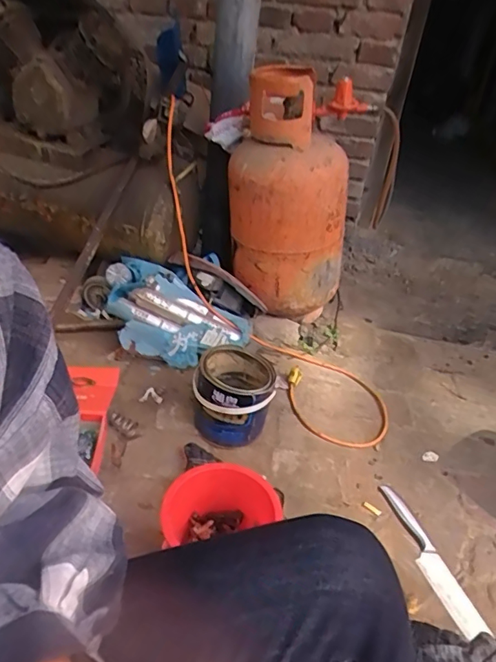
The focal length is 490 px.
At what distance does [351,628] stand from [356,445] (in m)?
0.739

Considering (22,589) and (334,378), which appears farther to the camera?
(334,378)

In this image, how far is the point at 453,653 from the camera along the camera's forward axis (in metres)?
0.565

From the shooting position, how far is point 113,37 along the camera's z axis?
47.20 inches

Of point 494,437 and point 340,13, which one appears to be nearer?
point 494,437

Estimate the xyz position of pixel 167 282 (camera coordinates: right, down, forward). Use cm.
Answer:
(-20.3, -12.3, 125.2)

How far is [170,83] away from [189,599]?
1.435 meters

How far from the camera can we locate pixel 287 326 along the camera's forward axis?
4.576 feet

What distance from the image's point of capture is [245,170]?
1.200 metres

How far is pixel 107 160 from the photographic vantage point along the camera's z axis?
1298 mm

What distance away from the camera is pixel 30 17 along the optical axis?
1.147 m

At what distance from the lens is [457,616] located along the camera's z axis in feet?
2.026

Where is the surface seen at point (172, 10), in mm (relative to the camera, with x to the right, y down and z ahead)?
(-213, -906, 1400)

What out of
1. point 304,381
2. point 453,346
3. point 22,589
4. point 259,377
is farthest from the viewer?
point 453,346

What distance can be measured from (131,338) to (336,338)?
56.5cm

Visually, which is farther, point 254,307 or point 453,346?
point 453,346

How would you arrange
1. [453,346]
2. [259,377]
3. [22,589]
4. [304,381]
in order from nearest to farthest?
1. [22,589]
2. [259,377]
3. [304,381]
4. [453,346]

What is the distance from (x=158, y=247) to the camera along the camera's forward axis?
50.55 inches

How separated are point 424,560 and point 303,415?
19.25 inches

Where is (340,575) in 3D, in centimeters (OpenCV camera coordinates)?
(6.6, 17.4, 35.2)

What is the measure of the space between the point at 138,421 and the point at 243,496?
1.152ft

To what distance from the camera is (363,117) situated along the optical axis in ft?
4.630

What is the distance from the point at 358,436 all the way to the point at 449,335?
52.4cm
